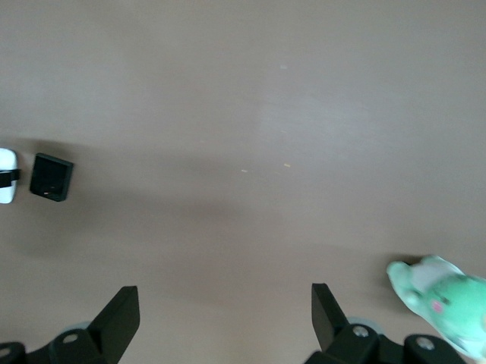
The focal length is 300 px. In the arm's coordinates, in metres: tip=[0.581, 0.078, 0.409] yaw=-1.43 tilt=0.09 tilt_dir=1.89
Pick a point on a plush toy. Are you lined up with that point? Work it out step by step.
Plush toy: at (448, 297)
Going straight down, the gripper lands at: (256, 186)
Error right in the picture ≈ 0.277 m
Error up in the picture ≈ -0.138 m
Picture right, in the arm's axes = (cos(yaw), sin(yaw)) = (cos(-1.43), sin(-1.43)) = (0.140, -0.990)
Picture up, in the arm's axes = (-sin(yaw), cos(yaw)) = (0.990, 0.140)
Move = error right · picture right + error up · picture up = 0.277 · (0.140, -0.990) + (-0.138) · (0.990, 0.140) = (-0.098, -0.294) m
New position = tip + move = (0.581, 0.078) + (-0.098, -0.294) = (0.483, -0.216) m
Length of the move = √((-0.098)² + (-0.294)²) = 0.310 m
Lined up (within 0.02 m)? 0.310 ≥ 0.02, so no
